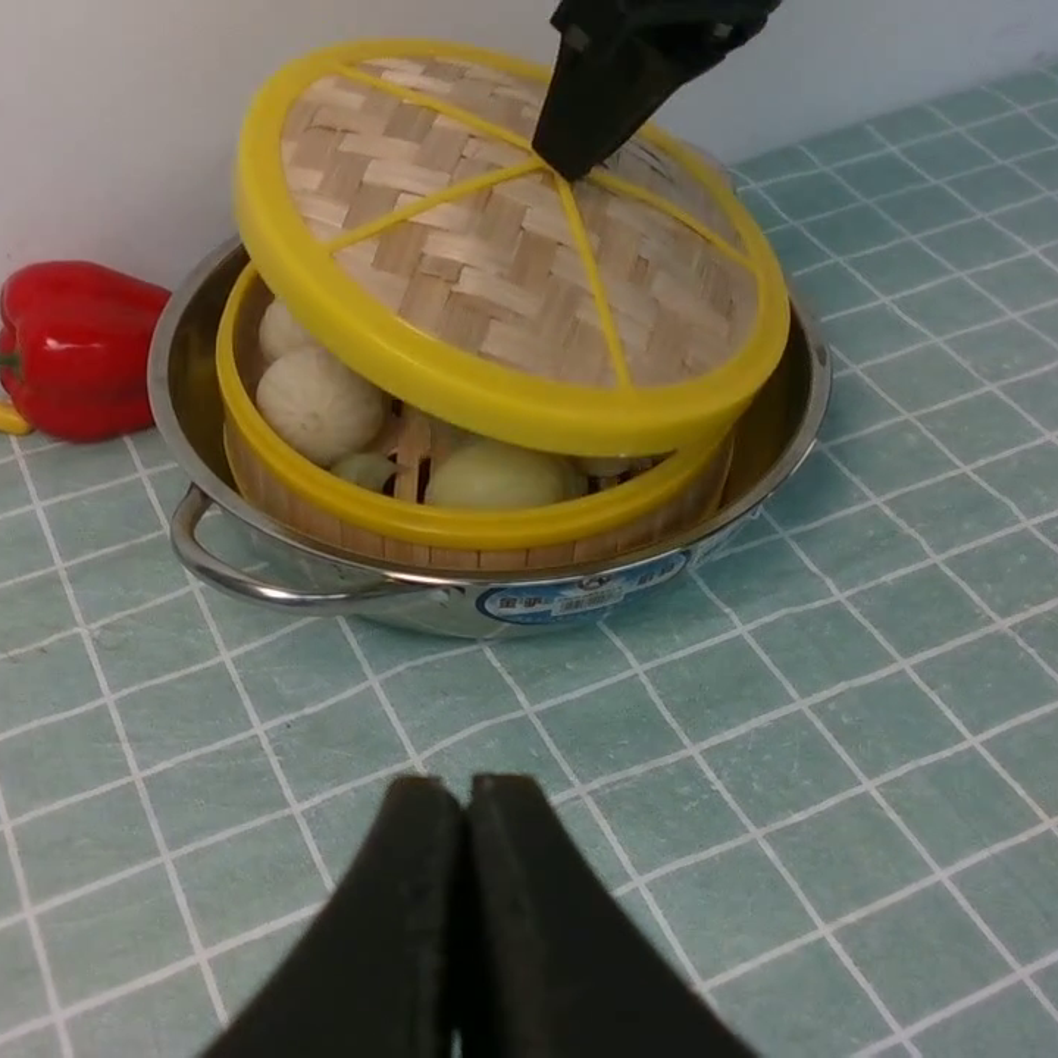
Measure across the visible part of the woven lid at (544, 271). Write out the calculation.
Actual size: about 20.4 cm
Edges: (249, 114), (759, 386)
Apparent size = sqrt((759 - 249)^2 + (386 - 114)^2) = 578 px
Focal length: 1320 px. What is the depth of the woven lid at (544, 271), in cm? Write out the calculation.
Distance = focal length * actual size / apparent size = 1320 * 20.4 / 578 = 46.6 cm
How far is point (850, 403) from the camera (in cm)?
63.1
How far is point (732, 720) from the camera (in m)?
0.50
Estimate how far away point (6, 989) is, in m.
0.42
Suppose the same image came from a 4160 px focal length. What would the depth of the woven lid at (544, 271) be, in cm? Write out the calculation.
Distance = focal length * actual size / apparent size = 4160 * 20.4 / 578 = 146.8 cm
